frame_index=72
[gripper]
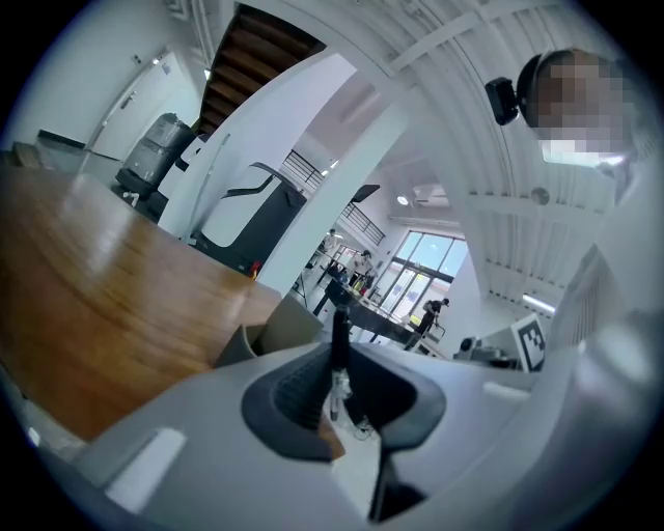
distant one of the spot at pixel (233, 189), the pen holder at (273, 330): spot at pixel (233, 189)
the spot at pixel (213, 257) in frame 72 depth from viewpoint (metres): 1.13
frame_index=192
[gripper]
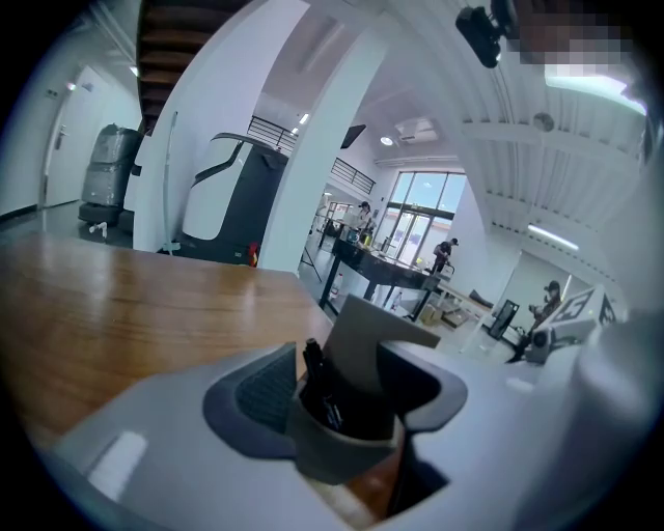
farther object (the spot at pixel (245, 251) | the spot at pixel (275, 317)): spot at pixel (245, 251)
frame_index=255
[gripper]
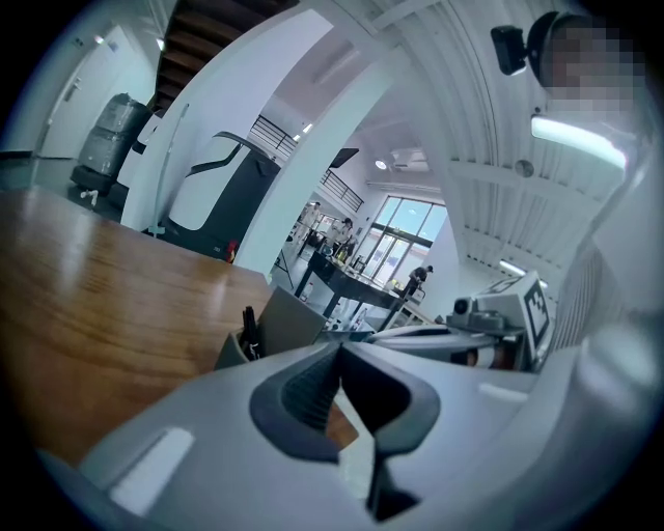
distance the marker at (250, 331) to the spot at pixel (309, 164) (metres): 0.94
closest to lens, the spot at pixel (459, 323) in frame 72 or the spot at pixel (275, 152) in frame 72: spot at pixel (275, 152) in frame 72
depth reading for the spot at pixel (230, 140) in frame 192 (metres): 0.80
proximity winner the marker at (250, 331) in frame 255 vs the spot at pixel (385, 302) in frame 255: marker at (250, 331) in frame 255
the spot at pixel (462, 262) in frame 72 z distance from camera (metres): 4.58
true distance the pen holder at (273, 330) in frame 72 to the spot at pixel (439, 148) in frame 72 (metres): 2.20
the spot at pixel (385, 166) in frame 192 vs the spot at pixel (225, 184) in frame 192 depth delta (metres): 5.86
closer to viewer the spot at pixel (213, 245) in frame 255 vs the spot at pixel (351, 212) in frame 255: spot at pixel (213, 245) in frame 255
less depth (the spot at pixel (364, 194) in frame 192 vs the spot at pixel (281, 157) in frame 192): spot at pixel (281, 157) in frame 192
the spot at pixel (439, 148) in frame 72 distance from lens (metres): 1.32
